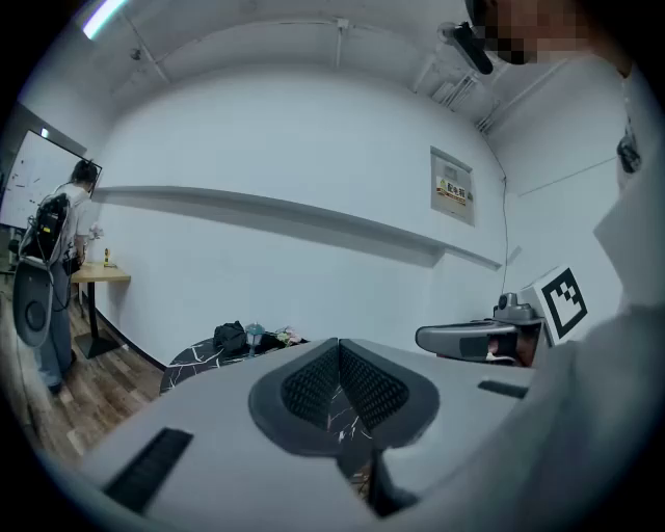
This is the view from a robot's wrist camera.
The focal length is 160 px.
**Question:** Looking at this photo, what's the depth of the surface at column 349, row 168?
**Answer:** Somewhere near 0.82 meters.

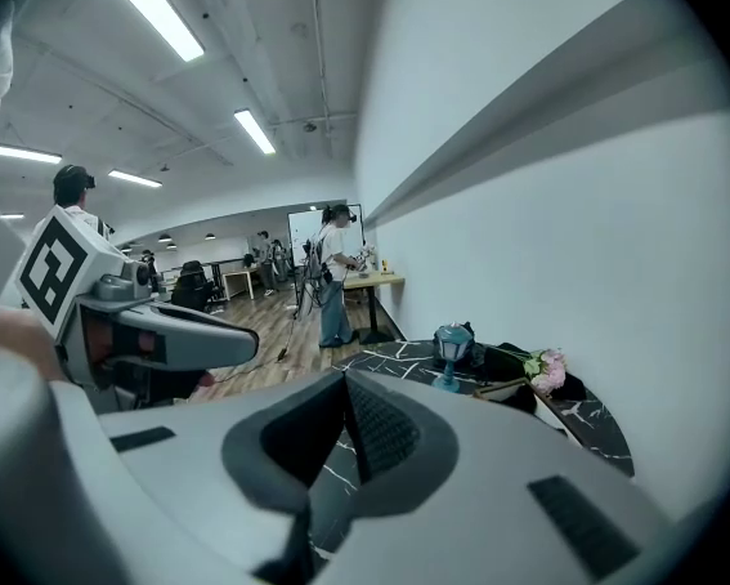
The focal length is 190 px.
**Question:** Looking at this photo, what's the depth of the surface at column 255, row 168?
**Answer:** Somewhere near 3.37 meters.

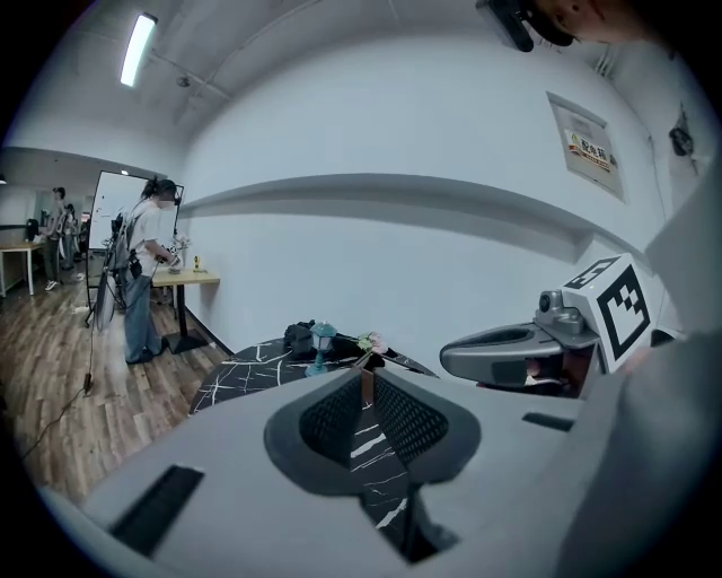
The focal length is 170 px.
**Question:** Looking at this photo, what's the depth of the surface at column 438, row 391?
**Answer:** Somewhere near 0.06 meters.

